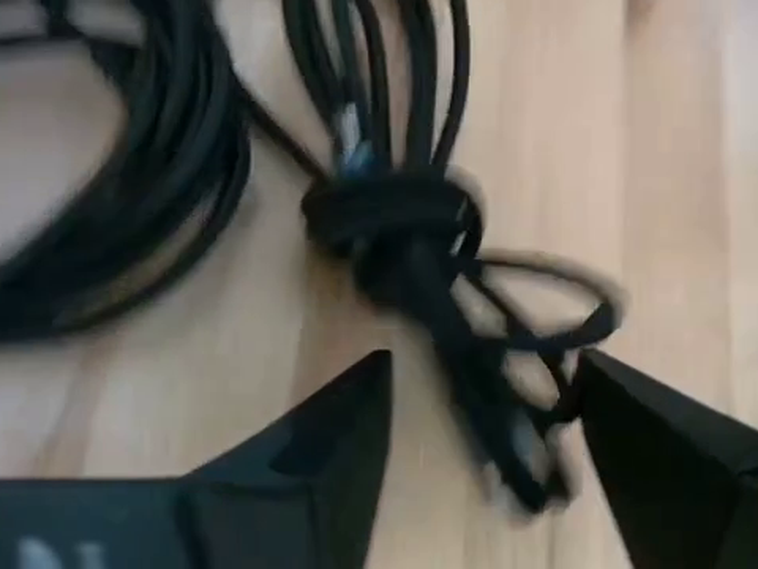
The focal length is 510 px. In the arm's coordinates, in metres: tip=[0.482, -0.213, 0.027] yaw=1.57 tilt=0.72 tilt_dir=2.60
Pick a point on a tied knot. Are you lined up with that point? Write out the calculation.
Tied knot: pixel (455, 340)
Going straight down, the gripper lands at: (482, 378)
Error right in the picture ≈ -0.008 m
Error up in the picture ≈ 0.007 m
Picture right, in the arm's axes = (cos(yaw), sin(yaw)) = (cos(1.57), sin(1.57)) = (0.001, 1.000)
Picture up, in the arm's axes = (-sin(yaw), cos(yaw)) = (-1.000, 0.001)
Move = error right × picture right + error up × picture up = -0.008 × (0.001, 1.000) + 0.007 × (-1.000, 0.001) = (-0.007, -0.008) m
Target = tip + move = (0.482, -0.213) + (-0.007, -0.008) = (0.475, -0.221) m
Length of the move = √((-0.007)² + (-0.008)²) = 0.011 m
Lined up (within 0.02 m)? 0.011 < 0.02, so yes
